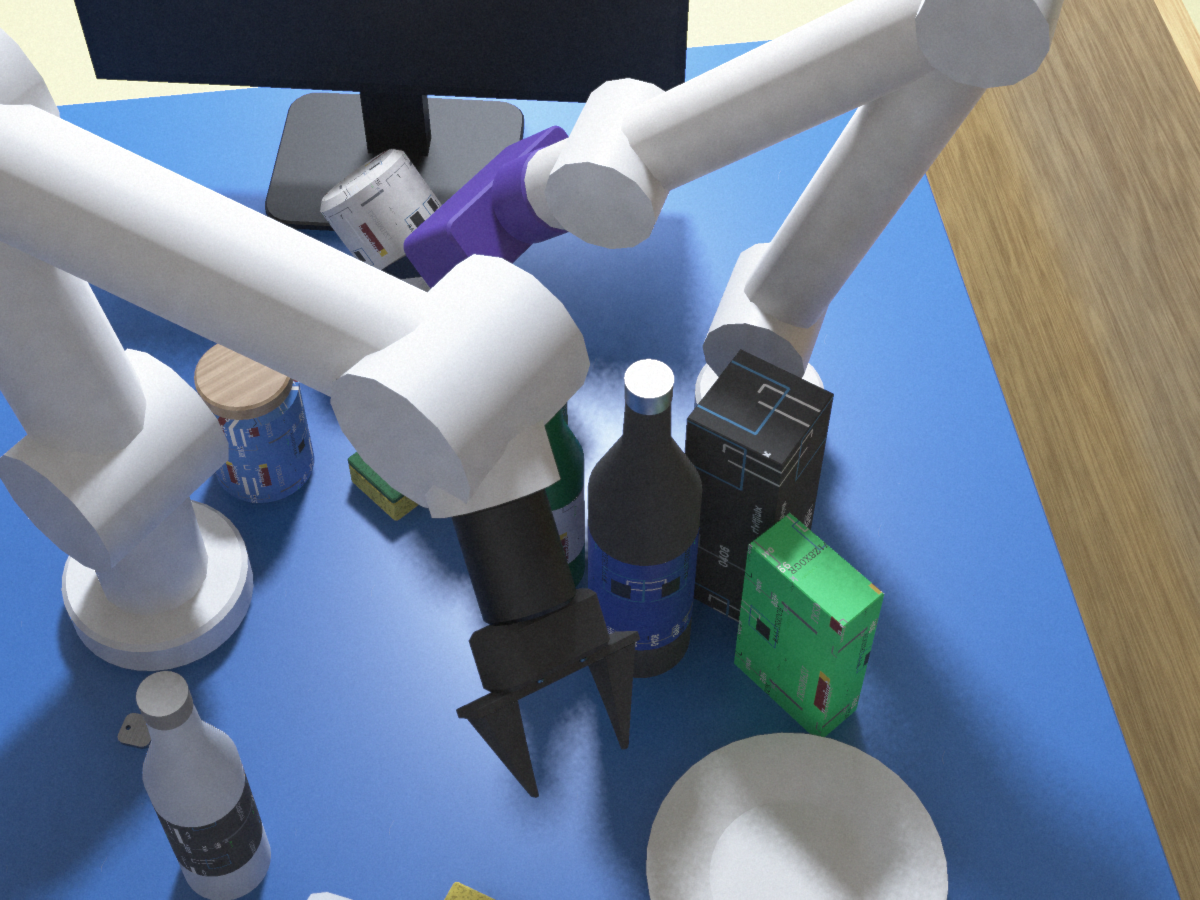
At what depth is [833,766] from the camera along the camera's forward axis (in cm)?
125.9

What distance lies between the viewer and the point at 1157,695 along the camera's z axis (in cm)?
143.0

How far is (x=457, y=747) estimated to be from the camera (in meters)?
1.28

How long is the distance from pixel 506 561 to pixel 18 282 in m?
0.34

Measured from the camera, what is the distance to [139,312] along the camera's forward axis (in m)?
1.53

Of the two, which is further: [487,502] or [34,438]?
[34,438]

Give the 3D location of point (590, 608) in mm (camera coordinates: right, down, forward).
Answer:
(-6, 95, 1078)

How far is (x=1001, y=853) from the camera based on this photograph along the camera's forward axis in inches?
48.68

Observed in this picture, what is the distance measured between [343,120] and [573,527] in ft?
1.81

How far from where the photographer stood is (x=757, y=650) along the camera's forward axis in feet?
4.20

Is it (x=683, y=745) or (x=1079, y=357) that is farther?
(x=1079, y=357)

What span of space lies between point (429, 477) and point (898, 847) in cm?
44.1

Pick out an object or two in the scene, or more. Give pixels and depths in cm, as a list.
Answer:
- bottle (200, 793): 109.9 cm
- jar (256, 425): 132.9 cm

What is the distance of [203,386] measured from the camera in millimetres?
1327

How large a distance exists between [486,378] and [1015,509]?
0.57 m

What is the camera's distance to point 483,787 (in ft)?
4.15

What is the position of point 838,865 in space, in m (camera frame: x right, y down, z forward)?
(0.163, 0.283, 1.227)

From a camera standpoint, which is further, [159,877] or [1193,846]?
[1193,846]
